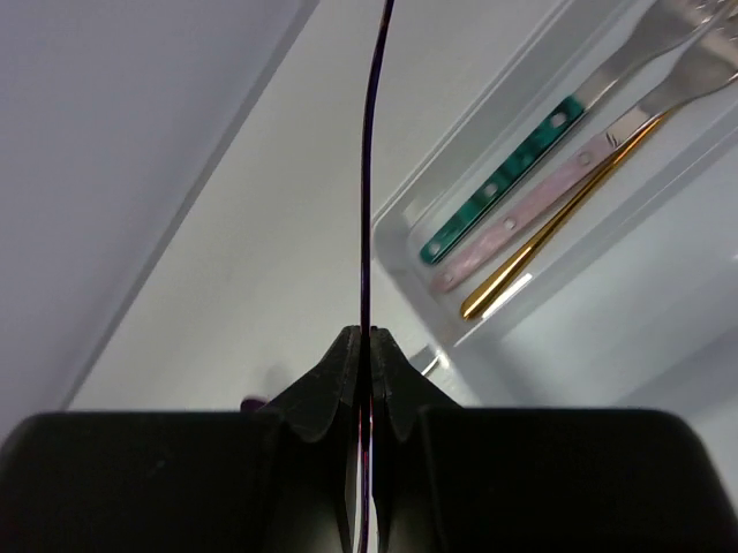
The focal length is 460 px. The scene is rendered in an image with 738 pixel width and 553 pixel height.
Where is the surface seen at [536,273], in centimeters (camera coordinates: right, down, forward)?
(8.9, -0.1, 23.4)

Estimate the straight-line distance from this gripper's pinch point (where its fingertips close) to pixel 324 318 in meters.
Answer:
0.184

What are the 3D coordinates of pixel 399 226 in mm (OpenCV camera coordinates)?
(20, -28, 267)

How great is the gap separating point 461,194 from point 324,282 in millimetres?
123

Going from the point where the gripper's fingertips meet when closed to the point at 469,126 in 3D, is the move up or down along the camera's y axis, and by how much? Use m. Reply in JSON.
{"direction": "up", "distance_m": 0.096}

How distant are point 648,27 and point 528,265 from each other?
0.400ft

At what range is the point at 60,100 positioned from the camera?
1.086 feet

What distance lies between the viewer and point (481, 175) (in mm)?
251

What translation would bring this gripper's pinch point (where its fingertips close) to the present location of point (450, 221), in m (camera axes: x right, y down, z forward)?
(0.048, -0.051, 0.108)

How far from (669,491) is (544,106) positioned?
0.781 ft

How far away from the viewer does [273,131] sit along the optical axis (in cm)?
37.0

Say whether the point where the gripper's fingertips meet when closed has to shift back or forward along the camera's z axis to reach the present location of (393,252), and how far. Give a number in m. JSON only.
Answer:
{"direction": "forward", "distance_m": 0.117}

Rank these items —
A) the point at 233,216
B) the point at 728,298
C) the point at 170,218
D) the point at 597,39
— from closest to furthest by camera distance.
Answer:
the point at 728,298 → the point at 597,39 → the point at 233,216 → the point at 170,218

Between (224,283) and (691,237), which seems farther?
(224,283)

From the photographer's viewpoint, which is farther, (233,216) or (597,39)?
(233,216)

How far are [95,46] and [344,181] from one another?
198 mm

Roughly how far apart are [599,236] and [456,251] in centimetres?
7.5

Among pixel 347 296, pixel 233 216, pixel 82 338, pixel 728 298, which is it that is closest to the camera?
pixel 728 298

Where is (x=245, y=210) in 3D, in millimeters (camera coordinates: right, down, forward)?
(-103, -55, 390)

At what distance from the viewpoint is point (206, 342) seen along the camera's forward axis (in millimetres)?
417

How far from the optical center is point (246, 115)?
39.6cm

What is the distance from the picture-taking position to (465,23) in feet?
0.884

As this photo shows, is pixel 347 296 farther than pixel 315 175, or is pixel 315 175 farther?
pixel 315 175

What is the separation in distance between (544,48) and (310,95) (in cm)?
18.7

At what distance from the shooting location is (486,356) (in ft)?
0.812

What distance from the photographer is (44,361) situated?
556 millimetres

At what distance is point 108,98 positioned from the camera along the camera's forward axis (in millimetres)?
347
